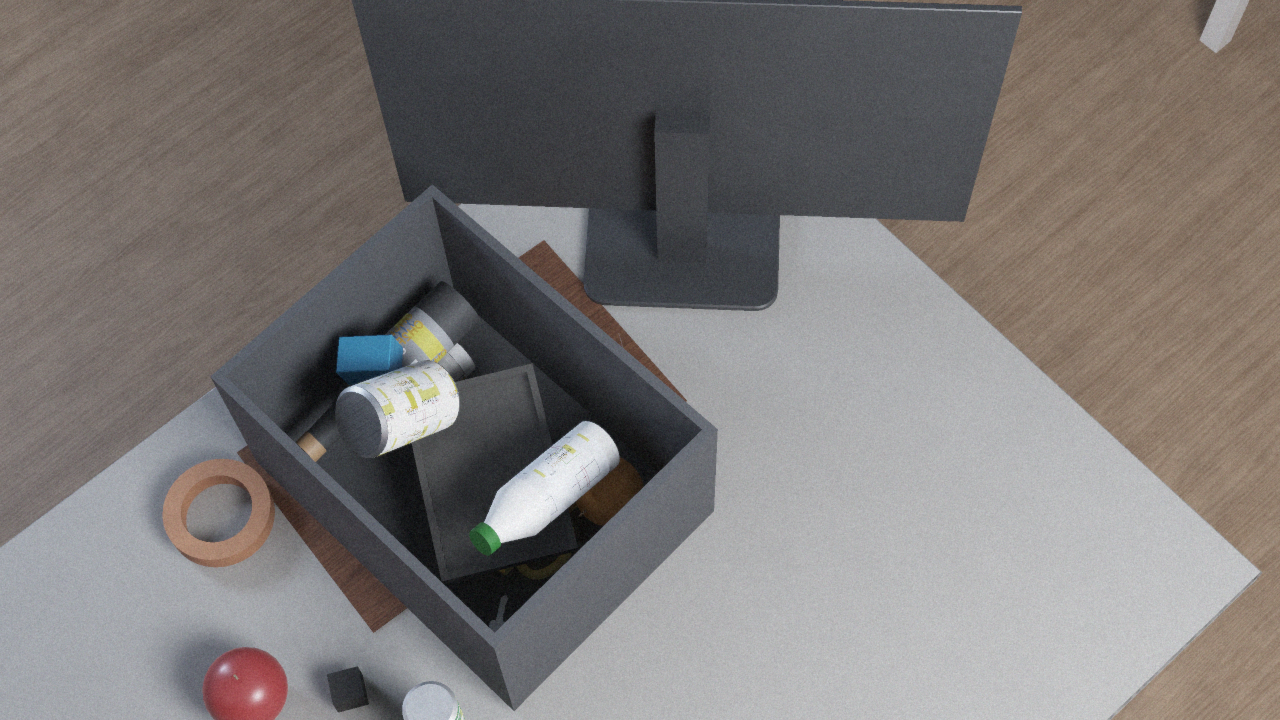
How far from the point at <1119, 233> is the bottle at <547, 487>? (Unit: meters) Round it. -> roughly 1.3 m
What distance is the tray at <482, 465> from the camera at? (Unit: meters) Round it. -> roughly 1.9 m
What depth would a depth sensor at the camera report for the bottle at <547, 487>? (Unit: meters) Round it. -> roughly 1.8 m
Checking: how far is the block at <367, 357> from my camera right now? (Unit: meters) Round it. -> roughly 1.9 m
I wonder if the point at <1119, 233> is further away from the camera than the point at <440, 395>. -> yes
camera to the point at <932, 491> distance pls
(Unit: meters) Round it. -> roughly 2.0 m
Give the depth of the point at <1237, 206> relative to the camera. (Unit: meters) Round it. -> roughly 2.8 m
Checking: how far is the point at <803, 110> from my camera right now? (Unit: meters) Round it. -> roughly 1.8 m
